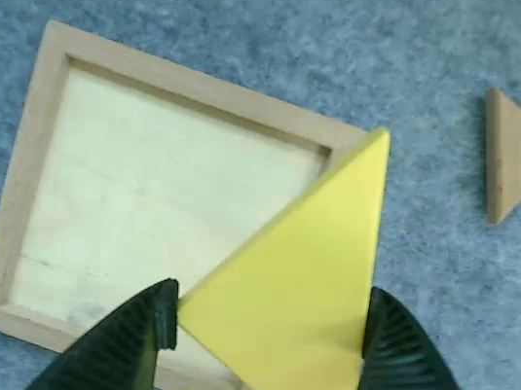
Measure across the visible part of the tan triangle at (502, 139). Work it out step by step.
Real size ≈ 4.4 cm
Edges: (502, 93), (502, 219)
Size in pixels = 219 - 93 = 126 px
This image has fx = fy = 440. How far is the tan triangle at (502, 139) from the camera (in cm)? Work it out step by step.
Depth = focal length × real size / size in pixels = 440 × 4.4 / 126 = 15.4 cm
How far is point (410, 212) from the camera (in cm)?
16.6
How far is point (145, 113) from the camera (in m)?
0.165
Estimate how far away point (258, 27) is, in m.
0.160
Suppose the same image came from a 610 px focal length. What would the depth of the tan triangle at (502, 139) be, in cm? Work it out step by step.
Depth = focal length × real size / size in pixels = 610 × 4.4 / 126 = 21.3 cm
